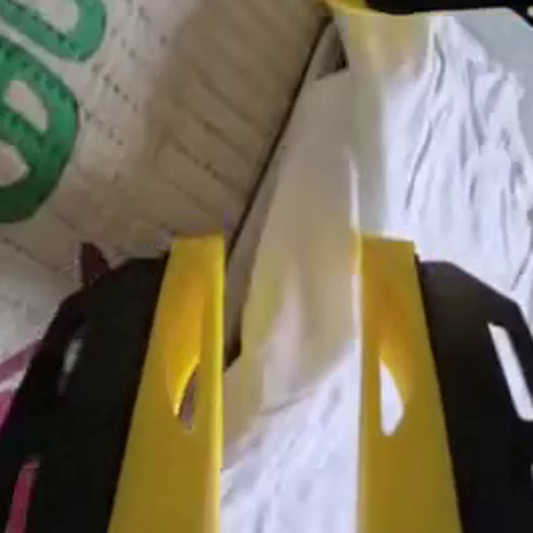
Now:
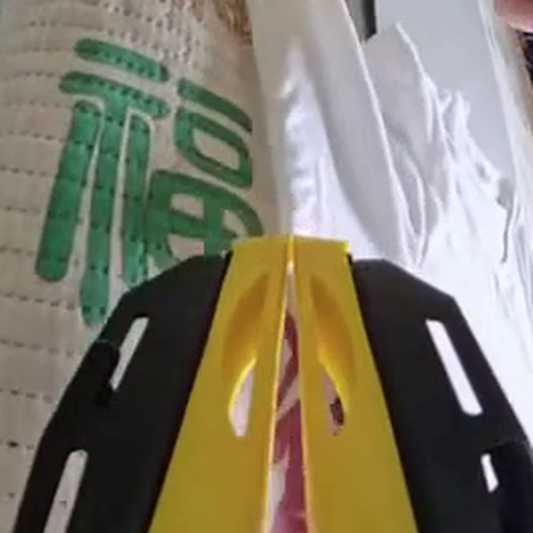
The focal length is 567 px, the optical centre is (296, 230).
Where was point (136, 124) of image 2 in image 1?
out of view
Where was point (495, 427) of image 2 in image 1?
on the gripper
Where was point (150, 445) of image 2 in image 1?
on the gripper
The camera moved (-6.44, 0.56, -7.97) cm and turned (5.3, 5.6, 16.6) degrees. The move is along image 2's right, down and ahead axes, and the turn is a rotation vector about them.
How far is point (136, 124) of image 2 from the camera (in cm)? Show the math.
Same point in image 1: out of view, so can't triangulate
Estimated depth ≈ 19.2 cm
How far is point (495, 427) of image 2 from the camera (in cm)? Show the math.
Same point in image 1: it moves with the camera, so can't triangulate
Estimated depth ≈ 7.8 cm
